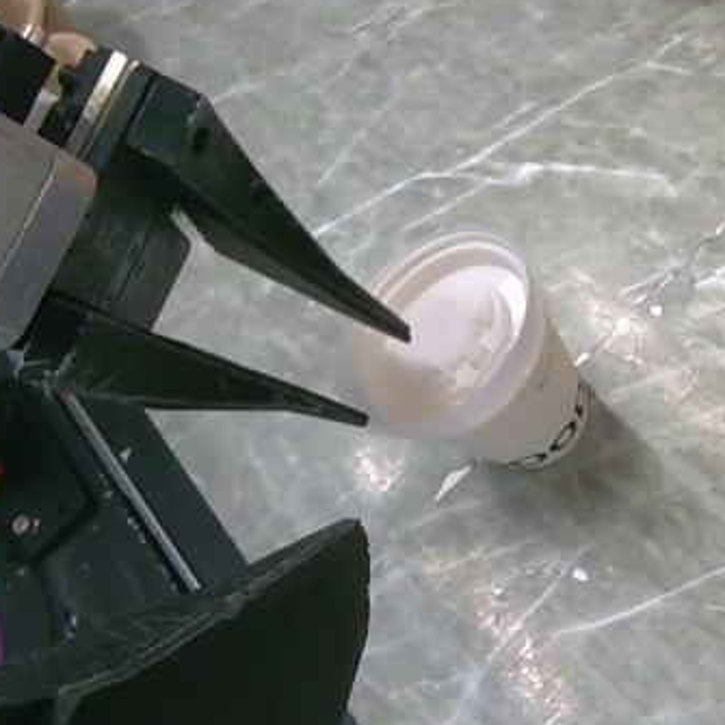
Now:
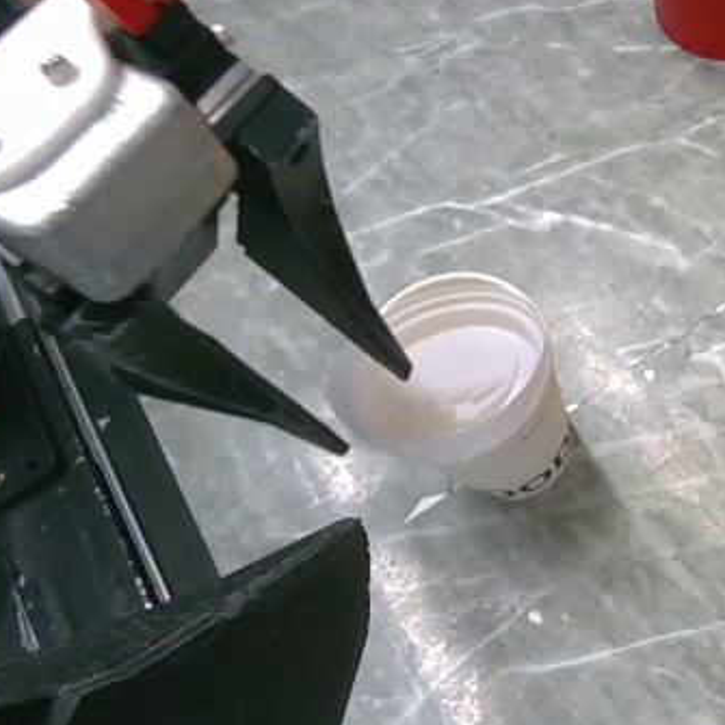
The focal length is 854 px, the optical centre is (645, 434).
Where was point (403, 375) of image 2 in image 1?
[402, 344]
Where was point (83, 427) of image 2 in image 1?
[107, 462]
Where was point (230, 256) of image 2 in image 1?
[217, 268]
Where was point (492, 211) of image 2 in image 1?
[470, 173]
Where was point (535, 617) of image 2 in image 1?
[580, 575]
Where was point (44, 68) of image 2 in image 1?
out of view
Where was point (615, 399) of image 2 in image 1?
[626, 341]
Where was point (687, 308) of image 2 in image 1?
[684, 236]
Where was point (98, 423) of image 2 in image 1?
[121, 456]
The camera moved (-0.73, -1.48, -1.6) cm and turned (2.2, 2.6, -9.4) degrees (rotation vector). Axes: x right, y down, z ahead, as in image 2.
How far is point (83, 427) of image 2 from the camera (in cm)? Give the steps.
Same point in image 1: (107, 462)
Lens distortion: too large to triangulate
Depth ≈ 50.8 cm
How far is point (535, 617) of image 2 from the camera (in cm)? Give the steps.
Same point in image 1: (580, 575)
Lens distortion: small
Corrected for the turn = (580, 575) rotated by (-2.2, -2.6, 9.4) degrees = (515, 594)
Disparity in y = 594 - 617 = -23 px
Pixels from centre = 594 - 434 = 160 px
Depth = (focal length · move down - pixels from centre · move ahead) / disparity = (854 · (-1.48) - 160 · (-1.6)) / (-23) = (-1263.92 - (-256)) / (-23) = -1007.92 / (-23) = 43.8 cm
